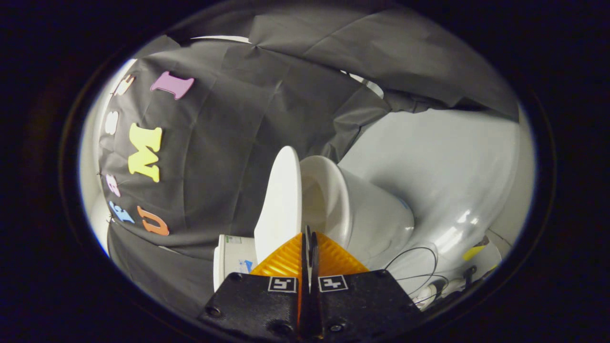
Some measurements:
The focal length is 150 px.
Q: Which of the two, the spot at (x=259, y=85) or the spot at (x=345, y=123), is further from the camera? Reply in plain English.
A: Of the spot at (x=259, y=85) and the spot at (x=345, y=123), the one sitting further away is the spot at (x=345, y=123).
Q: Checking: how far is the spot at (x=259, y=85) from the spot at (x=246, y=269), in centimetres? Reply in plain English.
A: The spot at (x=259, y=85) and the spot at (x=246, y=269) sit about 102.1 cm from each other.
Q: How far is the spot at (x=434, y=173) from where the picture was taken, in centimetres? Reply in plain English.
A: The distance from the camera to the spot at (x=434, y=173) is 42.5 cm.
